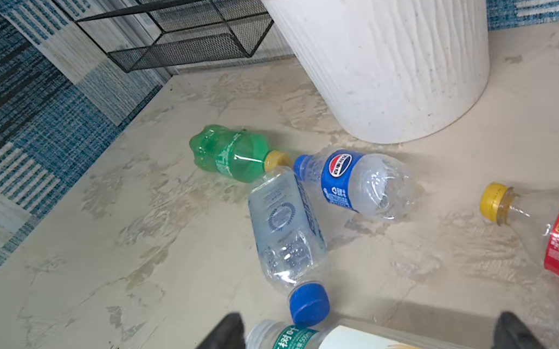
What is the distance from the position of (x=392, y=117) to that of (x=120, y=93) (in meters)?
0.688

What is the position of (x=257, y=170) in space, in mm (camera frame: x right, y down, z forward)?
(-22, -6, 469)

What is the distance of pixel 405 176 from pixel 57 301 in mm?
478

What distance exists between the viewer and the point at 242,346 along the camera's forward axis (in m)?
0.105

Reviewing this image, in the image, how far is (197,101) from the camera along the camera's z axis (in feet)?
2.477

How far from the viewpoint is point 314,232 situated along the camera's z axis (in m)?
0.361

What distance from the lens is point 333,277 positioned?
0.364 metres

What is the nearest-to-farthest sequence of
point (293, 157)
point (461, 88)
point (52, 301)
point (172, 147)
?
point (461, 88) → point (293, 157) → point (52, 301) → point (172, 147)

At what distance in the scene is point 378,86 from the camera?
1.167 ft

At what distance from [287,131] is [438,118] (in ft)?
0.763

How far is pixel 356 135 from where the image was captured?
454 millimetres

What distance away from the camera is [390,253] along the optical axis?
344mm

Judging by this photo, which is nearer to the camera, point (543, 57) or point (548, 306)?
point (548, 306)

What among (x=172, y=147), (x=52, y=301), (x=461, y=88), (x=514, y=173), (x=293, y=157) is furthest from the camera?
(x=172, y=147)

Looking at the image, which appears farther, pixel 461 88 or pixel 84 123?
pixel 84 123

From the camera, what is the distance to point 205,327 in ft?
1.357

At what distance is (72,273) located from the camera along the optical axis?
1.949 ft

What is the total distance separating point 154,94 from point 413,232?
725mm

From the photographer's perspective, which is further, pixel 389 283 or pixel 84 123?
pixel 84 123

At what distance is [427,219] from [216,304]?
9.17 inches

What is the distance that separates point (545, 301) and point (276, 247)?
22.5 cm

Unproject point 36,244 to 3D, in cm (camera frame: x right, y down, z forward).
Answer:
(-36.3, 9.5, 69.8)

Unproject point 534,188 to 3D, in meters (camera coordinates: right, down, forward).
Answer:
(0.234, 0.014, 0.297)
